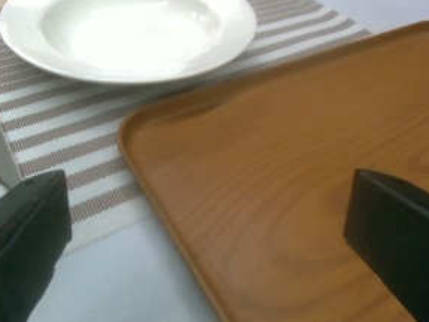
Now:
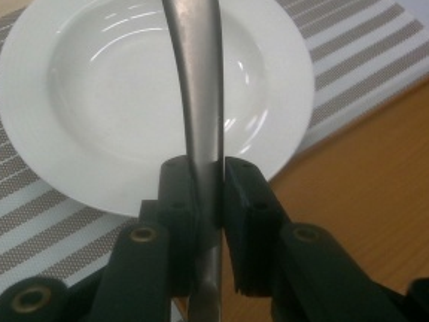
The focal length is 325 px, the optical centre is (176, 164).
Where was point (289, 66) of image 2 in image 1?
[236, 16]
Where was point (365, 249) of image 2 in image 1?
[311, 141]
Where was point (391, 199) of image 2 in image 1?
[333, 111]
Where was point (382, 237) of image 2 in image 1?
[326, 134]
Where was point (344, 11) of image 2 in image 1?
[289, 9]
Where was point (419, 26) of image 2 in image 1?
[351, 20]
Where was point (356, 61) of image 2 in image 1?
[299, 34]
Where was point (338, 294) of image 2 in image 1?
on the gripper
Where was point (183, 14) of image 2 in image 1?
out of view
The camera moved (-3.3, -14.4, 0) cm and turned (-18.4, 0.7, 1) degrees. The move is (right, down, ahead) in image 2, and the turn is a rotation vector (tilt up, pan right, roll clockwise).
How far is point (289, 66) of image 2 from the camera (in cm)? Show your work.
In image 1: (236, 16)
Lens distortion: small
With the camera's turn undone = (236, 16) rotated by (18.4, -0.7, -1) degrees = (242, -139)
Disparity in y = -139 - 66 = -205 px
Pixels from centre = -139 - 164 = -303 px
Depth = (focal length * move down - pixels from centre * move ahead) / disparity = (325 * (-14.4) - (-303) * 0) / (-205) = (-4680 - 0) / (-205) = -4680 / (-205) = 22.8 cm
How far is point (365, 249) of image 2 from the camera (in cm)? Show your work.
In image 1: (311, 141)
Lens distortion: small
With the camera's turn undone = (311, 141) rotated by (18.4, -0.7, -1) degrees = (316, 28)
Disparity in y = 28 - 249 = -221 px
Pixels from centre = 28 - 164 = -136 px
Depth = (focal length * move down - pixels from centre * move ahead) / disparity = (325 * (-14.4) - (-136) * 0) / (-221) = (-4680 - 0) / (-221) = -4680 / (-221) = 21.2 cm
